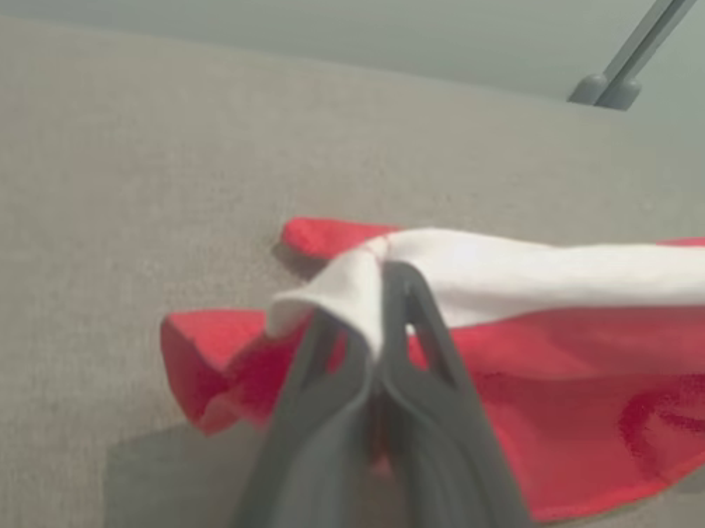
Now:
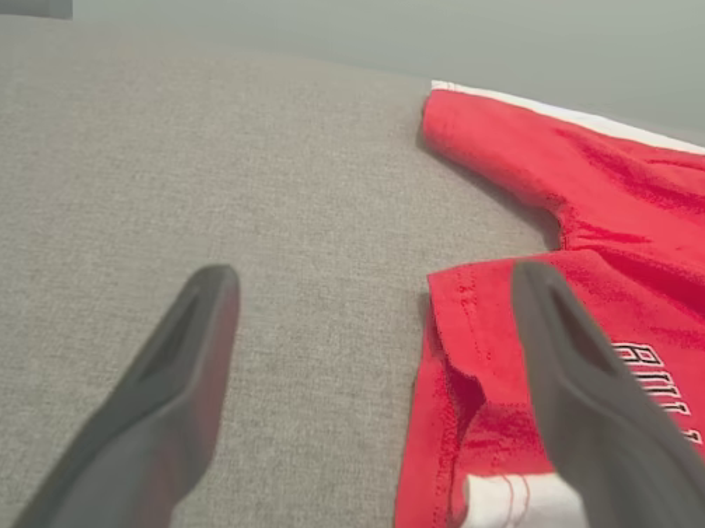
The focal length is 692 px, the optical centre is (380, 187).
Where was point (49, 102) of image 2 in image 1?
out of view
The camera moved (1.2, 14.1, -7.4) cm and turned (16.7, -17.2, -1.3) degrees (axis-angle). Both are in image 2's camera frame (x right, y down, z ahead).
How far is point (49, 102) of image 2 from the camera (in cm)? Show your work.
Same point in image 1: out of view, so can't triangulate
Depth ≈ 37.6 cm
